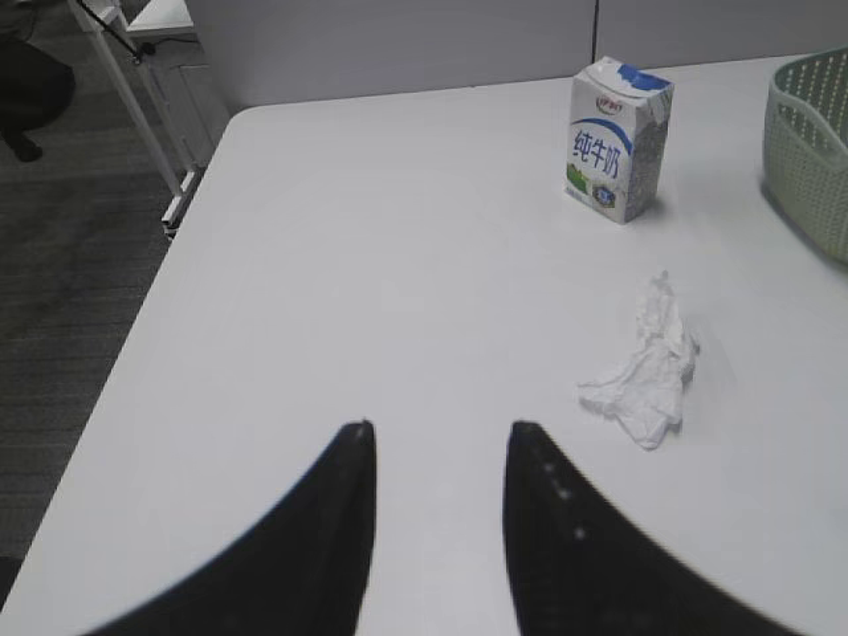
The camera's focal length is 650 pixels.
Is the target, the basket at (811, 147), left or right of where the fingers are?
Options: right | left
right
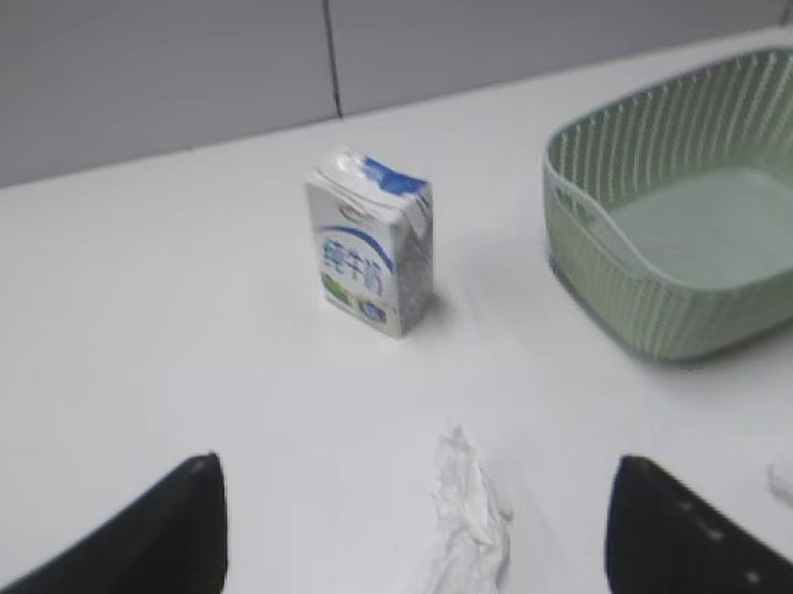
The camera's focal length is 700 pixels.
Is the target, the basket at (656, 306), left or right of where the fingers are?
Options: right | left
right
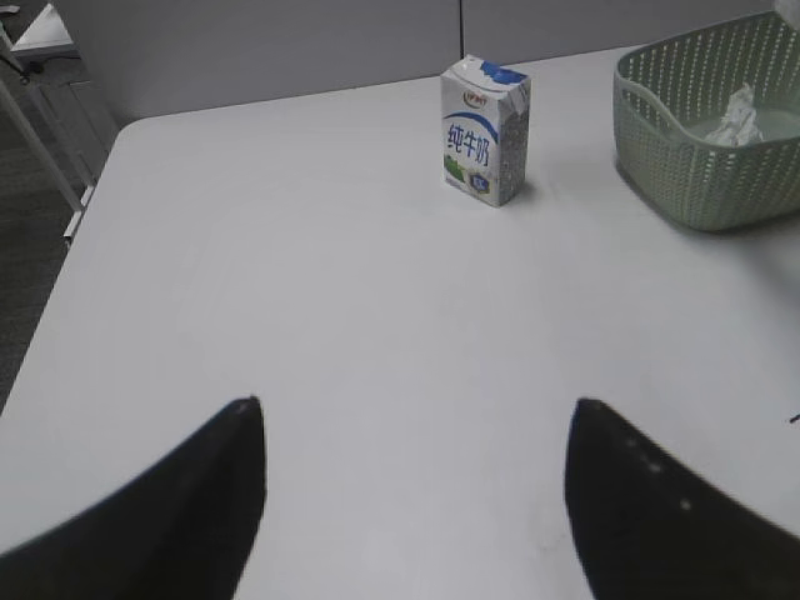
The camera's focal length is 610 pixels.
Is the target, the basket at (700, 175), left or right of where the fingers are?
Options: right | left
right
